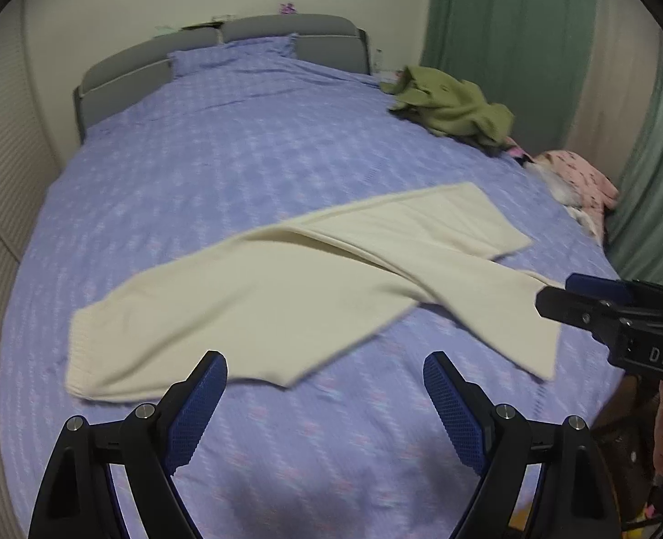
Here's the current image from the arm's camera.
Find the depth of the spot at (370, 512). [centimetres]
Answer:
24.4 cm.
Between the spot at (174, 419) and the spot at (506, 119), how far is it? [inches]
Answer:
44.4 in.
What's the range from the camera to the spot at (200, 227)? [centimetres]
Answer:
48.3 cm.
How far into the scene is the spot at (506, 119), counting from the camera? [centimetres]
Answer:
75.0 cm.
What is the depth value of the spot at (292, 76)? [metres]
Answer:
1.079 m.
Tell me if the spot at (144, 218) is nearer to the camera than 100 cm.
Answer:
Yes.
